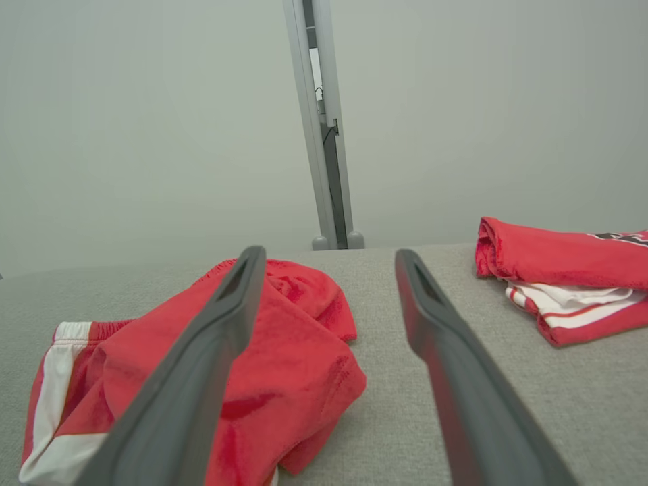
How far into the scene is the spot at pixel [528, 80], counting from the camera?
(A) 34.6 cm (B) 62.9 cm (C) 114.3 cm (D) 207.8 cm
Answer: B
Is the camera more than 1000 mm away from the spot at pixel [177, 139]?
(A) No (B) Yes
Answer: A
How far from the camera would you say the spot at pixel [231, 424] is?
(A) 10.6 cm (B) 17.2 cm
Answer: B
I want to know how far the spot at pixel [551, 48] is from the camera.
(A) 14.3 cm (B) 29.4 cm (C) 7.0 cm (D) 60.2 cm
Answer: D
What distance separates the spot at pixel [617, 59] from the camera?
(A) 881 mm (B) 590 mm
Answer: B
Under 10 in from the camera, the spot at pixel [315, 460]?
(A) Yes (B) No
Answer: A
